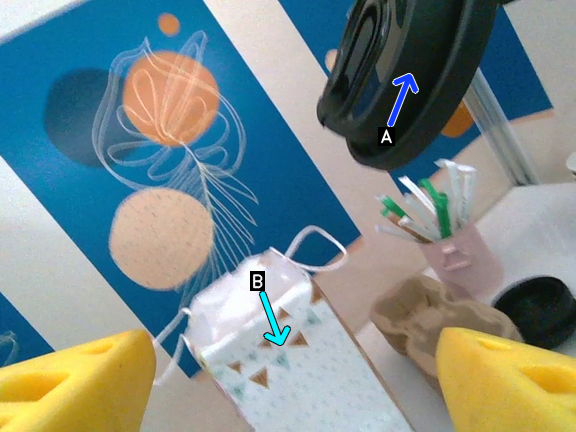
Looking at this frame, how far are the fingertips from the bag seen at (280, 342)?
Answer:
0.211 m
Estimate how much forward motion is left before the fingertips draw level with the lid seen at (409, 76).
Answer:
0.048 m
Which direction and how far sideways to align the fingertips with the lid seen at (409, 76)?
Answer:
right: 0.036 m
